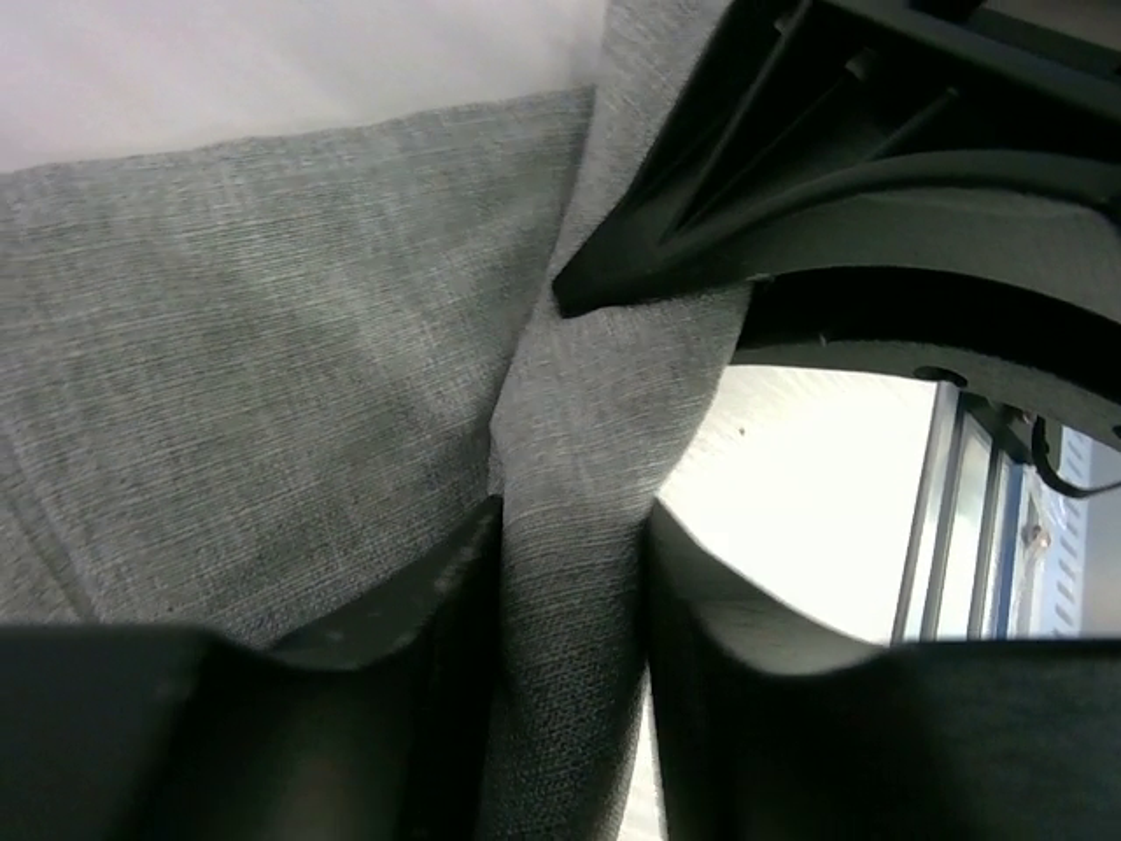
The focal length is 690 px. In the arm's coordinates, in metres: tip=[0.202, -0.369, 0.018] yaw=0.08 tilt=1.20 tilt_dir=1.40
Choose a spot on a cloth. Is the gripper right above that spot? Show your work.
Cloth: at (570, 596)
Where the gripper would land: (562, 509)
Gap right in the picture ≈ -0.011 m
Gap up in the picture ≈ -0.018 m
Picture right, in the arm's axes = (cos(yaw), sin(yaw)) = (cos(0.08), sin(0.08)) = (0.997, 0.080)
Picture up, in the arm's axes = (-sin(yaw), cos(yaw)) = (-0.080, 0.997)
Move = gap right * picture right + gap up * picture up = -0.011 * (0.997, 0.080) + (-0.018) * (-0.080, 0.997) = (-0.010, -0.019) m
Goal = tip + move = (0.202, -0.369) + (-0.010, -0.019) = (0.192, -0.388) m
Distance to move = sqrt((-0.010)^2 + (-0.019)^2) = 0.021 m
Lined up (within 0.02 m)? 0.021 >= 0.02, so no
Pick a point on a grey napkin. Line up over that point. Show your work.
Grey napkin: at (263, 349)
Where the gripper would land: (562, 509)
Gap right in the picture ≈ -0.062 m
Gap up in the picture ≈ 0.029 m
Picture right, in the arm's axes = (cos(yaw), sin(yaw)) = (cos(0.08), sin(0.08)) = (0.997, 0.080)
Picture up, in the arm's axes = (-sin(yaw), cos(yaw)) = (-0.080, 0.997)
Move = gap right * picture right + gap up * picture up = -0.062 * (0.997, 0.080) + 0.029 * (-0.080, 0.997) = (-0.064, 0.024) m
Goal = tip + move = (0.202, -0.369) + (-0.064, 0.024) = (0.138, -0.345) m
Distance to move = sqrt((-0.064)^2 + 0.024^2) = 0.068 m
Lined up already (within 0.02 m)? 0.068 >= 0.02, so no
